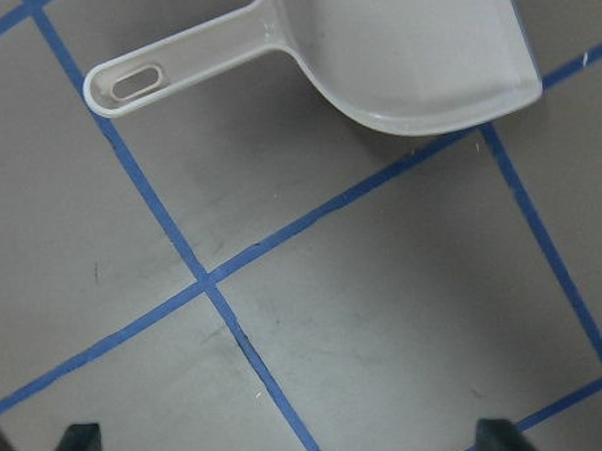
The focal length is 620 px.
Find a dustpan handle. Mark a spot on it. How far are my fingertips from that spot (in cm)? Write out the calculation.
Where the fingertips would meet: at (287, 427), depth ≈ 15.9 cm
Dustpan handle: at (186, 59), depth ≈ 37.5 cm
Ahead = object depth - fingertip depth = 37.5 - 15.9 = 21.6 cm
Right of the fingertips ≈ -4.5 cm
Down from the fingertips ≈ -17.0 cm
Total distance = √(ahead² + right² + down²) = √(21.6² + (-4.5)² + (-17.0)²) = 27.9 cm
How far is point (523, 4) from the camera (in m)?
0.438
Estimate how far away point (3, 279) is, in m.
0.485
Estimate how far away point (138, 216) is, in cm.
47.3
